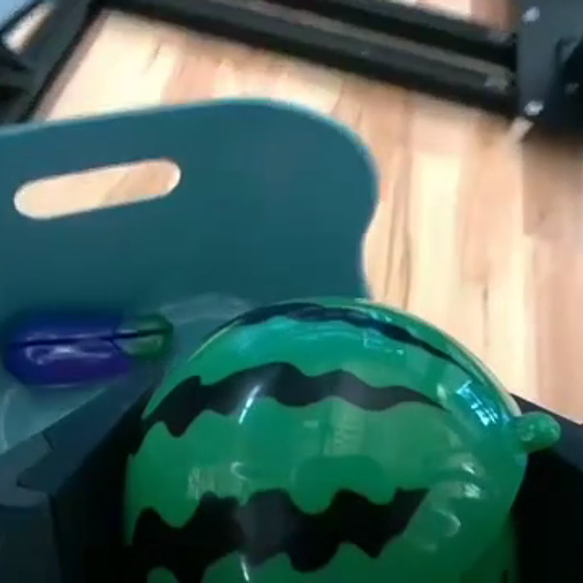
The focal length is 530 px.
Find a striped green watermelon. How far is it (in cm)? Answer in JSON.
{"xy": [323, 438], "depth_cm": 6.5}
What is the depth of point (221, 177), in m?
0.209
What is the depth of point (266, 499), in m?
0.063
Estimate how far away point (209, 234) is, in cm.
23.4
